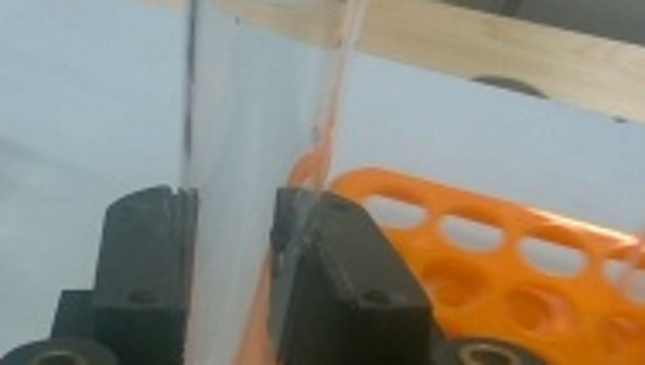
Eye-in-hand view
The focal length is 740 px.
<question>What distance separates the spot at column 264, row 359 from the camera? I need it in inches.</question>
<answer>3.7 inches</answer>
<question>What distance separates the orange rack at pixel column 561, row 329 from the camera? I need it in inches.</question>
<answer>8.0 inches</answer>
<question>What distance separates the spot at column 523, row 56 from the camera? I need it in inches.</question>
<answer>16.9 inches</answer>
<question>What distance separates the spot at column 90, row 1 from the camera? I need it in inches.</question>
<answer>15.8 inches</answer>
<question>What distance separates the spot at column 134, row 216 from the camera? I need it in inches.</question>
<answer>3.7 inches</answer>
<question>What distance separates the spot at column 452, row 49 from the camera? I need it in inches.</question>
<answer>16.8 inches</answer>
